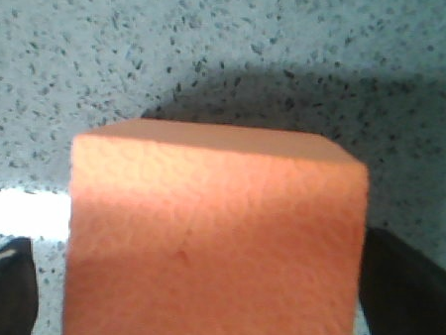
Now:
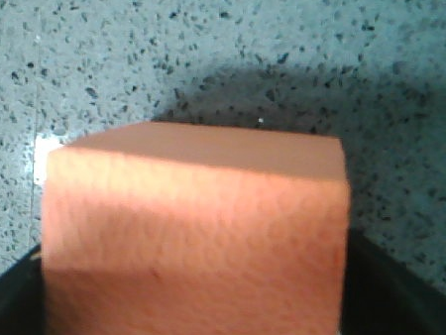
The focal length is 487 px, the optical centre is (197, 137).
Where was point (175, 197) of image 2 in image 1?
moved
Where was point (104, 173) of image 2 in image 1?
moved
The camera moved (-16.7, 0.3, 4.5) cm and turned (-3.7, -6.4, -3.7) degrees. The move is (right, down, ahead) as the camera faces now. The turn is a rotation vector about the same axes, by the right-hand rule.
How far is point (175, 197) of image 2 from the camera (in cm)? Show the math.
Match in image 1: it moved, so can't triangulate
Depth ≈ 9.1 cm
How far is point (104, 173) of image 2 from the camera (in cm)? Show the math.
Match in image 1: it moved, so can't triangulate
Depth ≈ 9.4 cm
